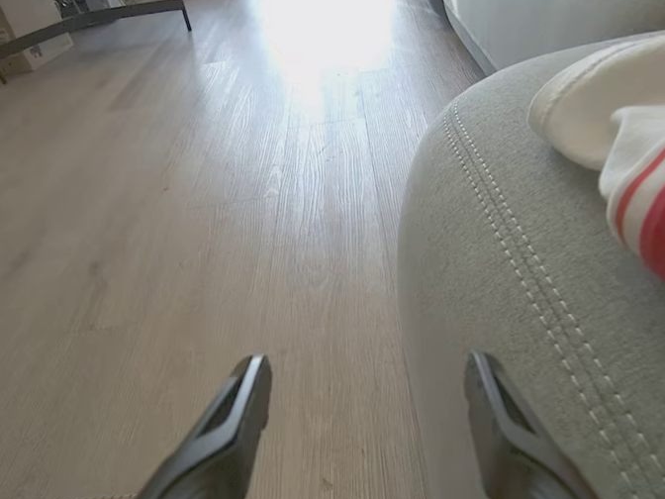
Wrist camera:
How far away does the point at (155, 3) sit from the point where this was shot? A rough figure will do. about 199 cm
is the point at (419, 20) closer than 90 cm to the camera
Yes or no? no
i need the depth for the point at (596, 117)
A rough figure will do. about 18 cm
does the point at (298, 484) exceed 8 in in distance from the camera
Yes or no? yes
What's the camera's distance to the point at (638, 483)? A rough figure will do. about 12 cm
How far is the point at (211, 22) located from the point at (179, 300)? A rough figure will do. about 175 cm
